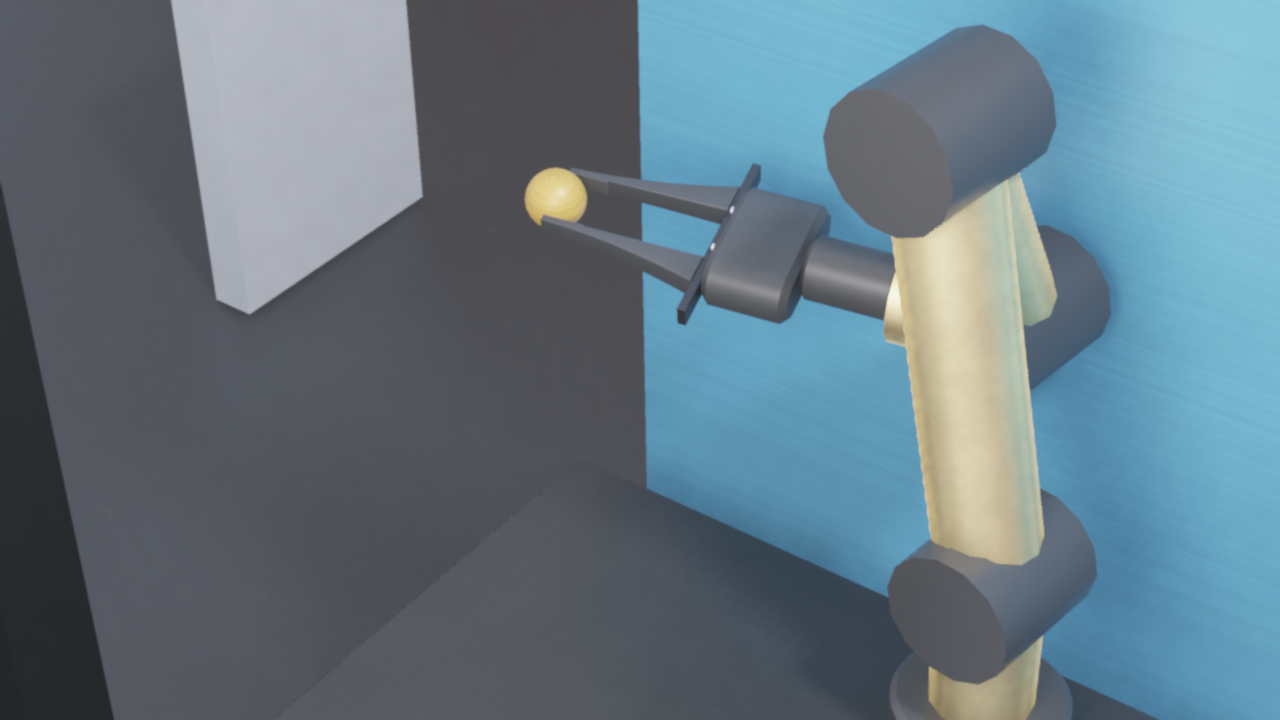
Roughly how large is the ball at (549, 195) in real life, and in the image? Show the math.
Actual size ≈ 3.9 cm
Edges: (525, 198), (585, 193)
Apparent size = √((585 − 525)² + (198 − 193)²) = 60 px
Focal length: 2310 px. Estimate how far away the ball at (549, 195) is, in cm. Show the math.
Distance from the camera = focal length × actual size ÷ apparent size = 2310 × 3.9 ÷ 60 = 150.2 cm
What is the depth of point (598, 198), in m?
3.56
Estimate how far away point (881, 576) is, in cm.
169.3
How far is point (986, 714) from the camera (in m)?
1.39
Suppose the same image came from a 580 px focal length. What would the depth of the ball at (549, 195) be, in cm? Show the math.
Distance from the camera = focal length × actual size ÷ apparent size = 580 × 3.9 ÷ 60 = 37.7 cm
